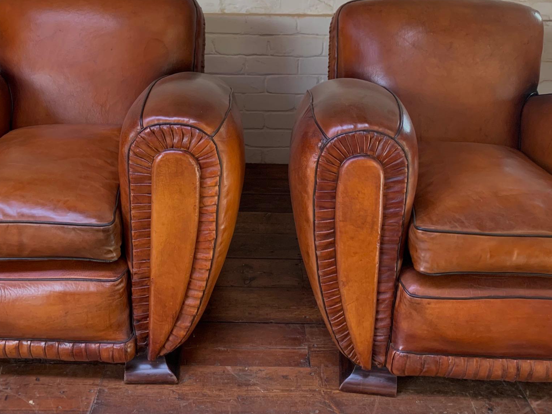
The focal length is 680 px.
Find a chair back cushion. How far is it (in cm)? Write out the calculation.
Position in the image: (444, 59)
Opposite edges: (330, 29), (537, 86)
Apparent span = √((537 - 330)² + (86 - 29)²) = 215 px
Physical span ≈ 51.6 cm
Distance = focal length · physical span / apparent span = 680 · 51.6 / 215 = 163.2 cm
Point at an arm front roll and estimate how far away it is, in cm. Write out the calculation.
Position in the image: (352, 207)
Opposite edges: (348, 79), (359, 364)
Apparent span = √((359 - 348)² + (364 - 79)²) = 285 px
Physical span ≈ 51.5 cm
Distance = focal length · physical span / apparent span = 680 · 51.5 / 285 = 122.9 cm
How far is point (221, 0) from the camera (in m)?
2.104
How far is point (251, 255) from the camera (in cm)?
179.3
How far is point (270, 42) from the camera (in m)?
2.160
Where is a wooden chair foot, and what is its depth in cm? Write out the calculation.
Position in the image: (366, 379)
Opposite edges: (340, 373), (396, 387)
Apparent span = √((396 - 340)² + (387 - 373)²) = 58 px
Physical span ≈ 11.3 cm
Distance = focal length · physical span / apparent span = 680 · 11.3 / 58 = 132.5 cm
